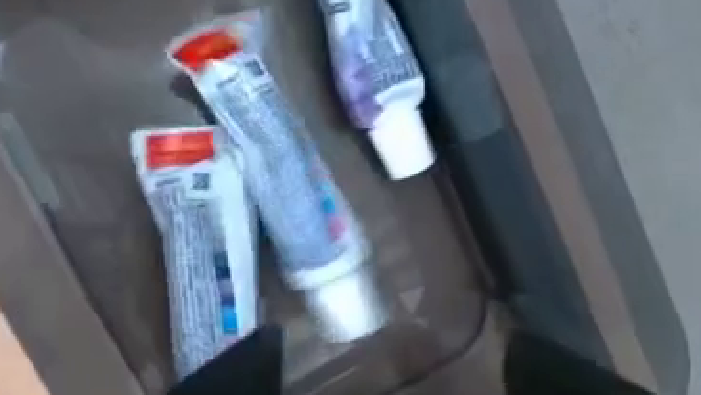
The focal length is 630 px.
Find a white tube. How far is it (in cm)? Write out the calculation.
Pixel: (188, 169)
Opposite edges: (166, 252), (254, 234)
Apparent size = √((254 - 166)² + (252 - 234)²) = 90 px
True size ≈ 2.6 cm
Distance from the camera = focal length × true size / apparent size = 630 × 2.6 / 90 = 18.2 cm
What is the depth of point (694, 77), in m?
0.238
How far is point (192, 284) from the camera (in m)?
0.175
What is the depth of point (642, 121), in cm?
23.3
